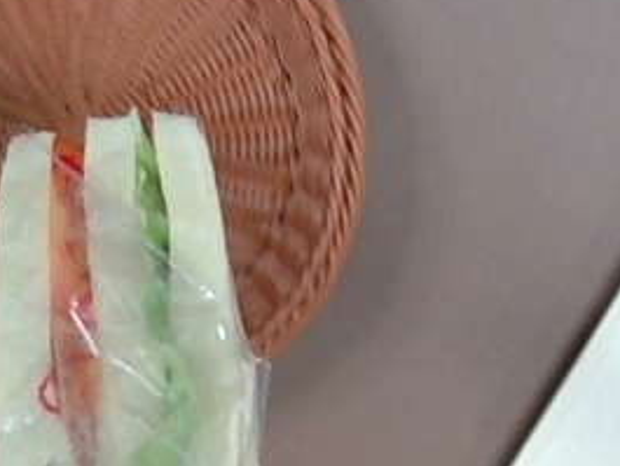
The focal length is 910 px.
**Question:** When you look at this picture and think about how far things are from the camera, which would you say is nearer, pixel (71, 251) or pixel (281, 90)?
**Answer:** Pixel (71, 251), I think.

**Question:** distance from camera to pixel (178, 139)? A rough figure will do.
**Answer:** 170 mm.

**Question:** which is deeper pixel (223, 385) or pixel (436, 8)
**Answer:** Pixel (436, 8) is the more distant one.

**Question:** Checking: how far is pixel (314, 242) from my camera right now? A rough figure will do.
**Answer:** It's 446 mm away.

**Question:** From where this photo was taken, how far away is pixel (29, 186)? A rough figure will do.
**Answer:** About 161 mm.

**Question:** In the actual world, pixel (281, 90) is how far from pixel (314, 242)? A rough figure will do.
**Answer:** My estimate is 83 mm.

